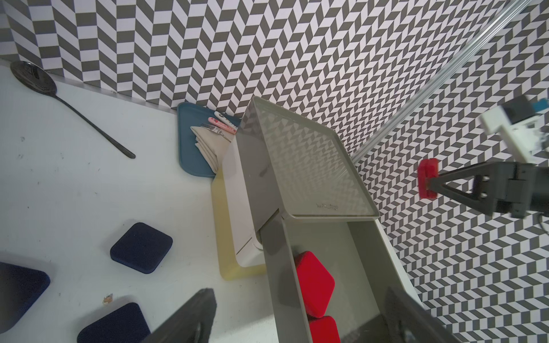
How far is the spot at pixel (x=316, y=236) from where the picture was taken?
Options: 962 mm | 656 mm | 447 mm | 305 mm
305 mm
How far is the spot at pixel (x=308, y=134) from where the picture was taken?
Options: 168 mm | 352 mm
352 mm
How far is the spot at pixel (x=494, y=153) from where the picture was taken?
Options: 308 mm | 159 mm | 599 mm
599 mm
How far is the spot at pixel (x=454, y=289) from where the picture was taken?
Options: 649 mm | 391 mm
649 mm
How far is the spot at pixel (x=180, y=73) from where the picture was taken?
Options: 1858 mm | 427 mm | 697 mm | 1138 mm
427 mm
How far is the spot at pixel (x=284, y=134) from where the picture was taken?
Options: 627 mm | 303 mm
303 mm
